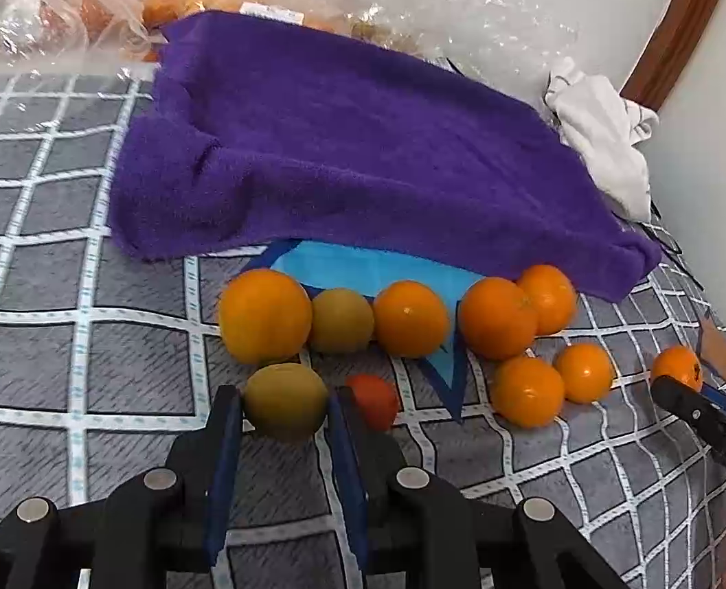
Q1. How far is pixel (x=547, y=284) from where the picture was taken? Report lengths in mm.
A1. It's roughly 215 mm from the lens.

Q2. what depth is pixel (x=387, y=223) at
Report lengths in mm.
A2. Estimated at 198 mm.

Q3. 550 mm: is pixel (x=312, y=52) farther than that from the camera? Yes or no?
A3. no

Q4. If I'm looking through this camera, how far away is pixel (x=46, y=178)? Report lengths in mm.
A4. It's roughly 154 mm from the lens.

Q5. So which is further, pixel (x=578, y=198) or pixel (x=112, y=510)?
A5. Pixel (x=578, y=198) is deeper.

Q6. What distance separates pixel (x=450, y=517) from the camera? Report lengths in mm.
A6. The depth is 69 mm.

